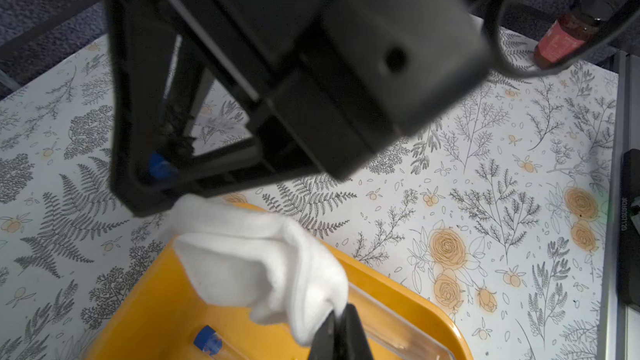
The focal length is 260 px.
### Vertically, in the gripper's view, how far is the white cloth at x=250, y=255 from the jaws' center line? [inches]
0.7 up

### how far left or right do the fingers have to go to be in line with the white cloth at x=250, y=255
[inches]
1.2 left

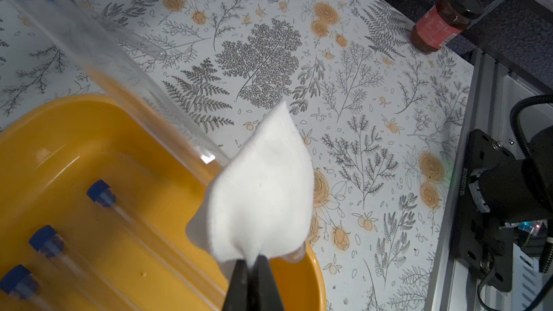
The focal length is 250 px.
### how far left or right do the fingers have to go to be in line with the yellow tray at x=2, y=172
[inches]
6.6 left

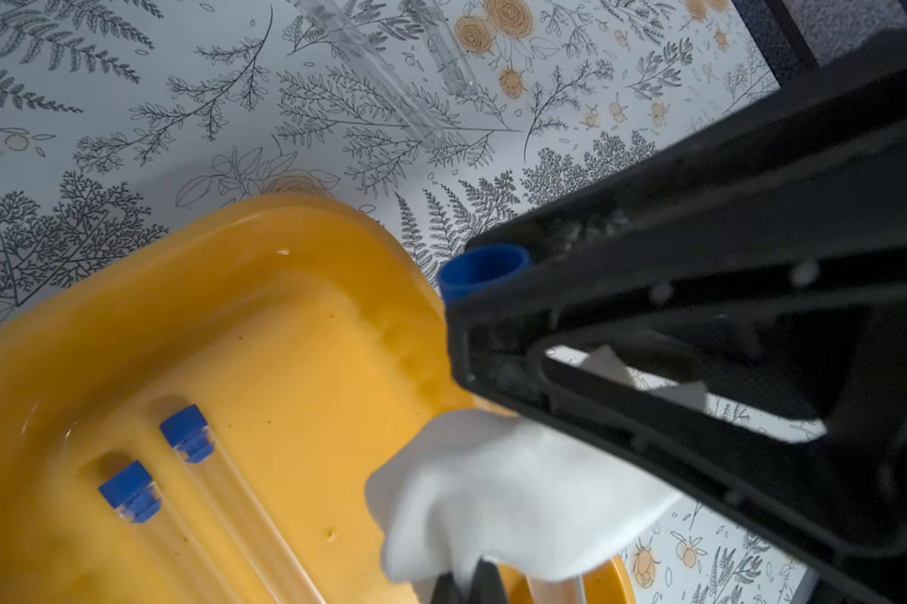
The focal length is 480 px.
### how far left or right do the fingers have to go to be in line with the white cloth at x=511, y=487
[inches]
0.4 right

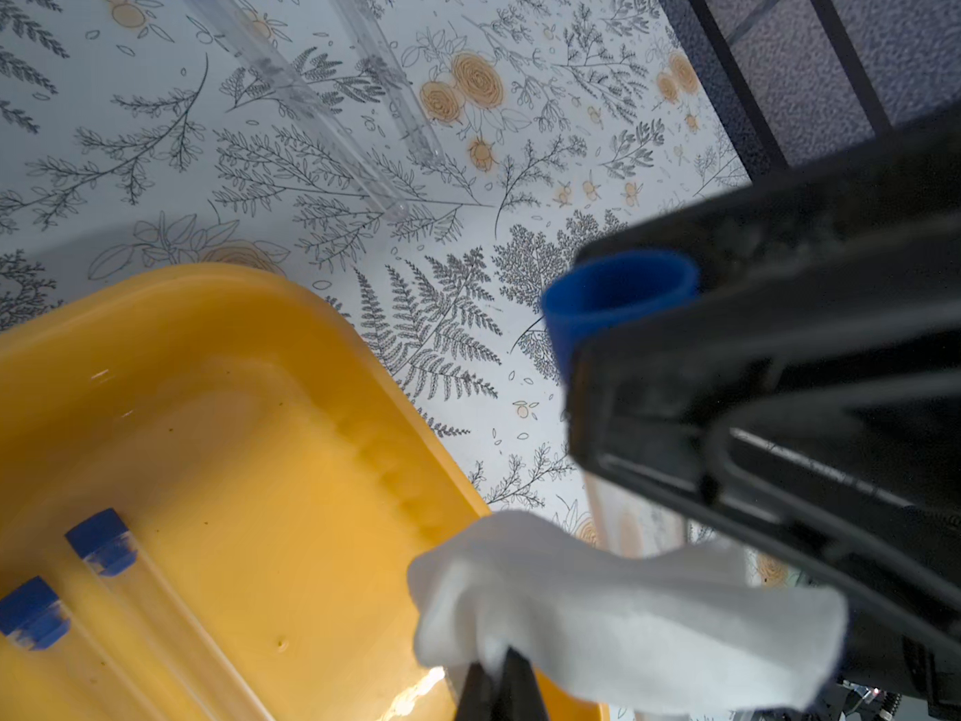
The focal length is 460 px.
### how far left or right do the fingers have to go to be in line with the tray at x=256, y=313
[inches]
3.4 left

